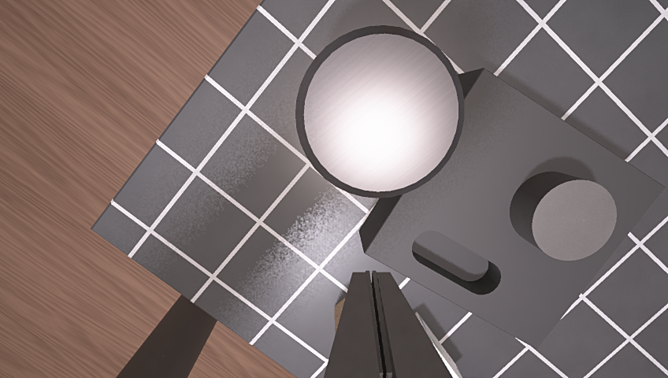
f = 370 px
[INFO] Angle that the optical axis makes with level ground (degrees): 77 deg
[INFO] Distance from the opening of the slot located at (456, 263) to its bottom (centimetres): 2.0 cm
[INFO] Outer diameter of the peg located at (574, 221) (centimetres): 4.8 cm
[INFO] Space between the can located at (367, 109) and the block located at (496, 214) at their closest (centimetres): 0.8 cm
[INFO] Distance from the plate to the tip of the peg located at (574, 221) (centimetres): 2.7 cm
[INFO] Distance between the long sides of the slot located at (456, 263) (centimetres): 2.4 cm
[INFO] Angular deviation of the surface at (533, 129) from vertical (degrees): 90 deg
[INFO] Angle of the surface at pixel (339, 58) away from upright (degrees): 90 deg
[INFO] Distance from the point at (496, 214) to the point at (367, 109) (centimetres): 12.9 cm
